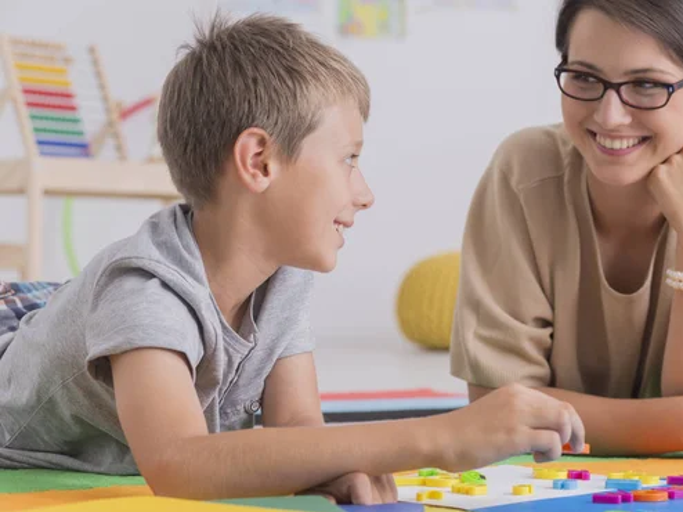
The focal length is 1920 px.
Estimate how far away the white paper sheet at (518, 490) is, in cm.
149.8
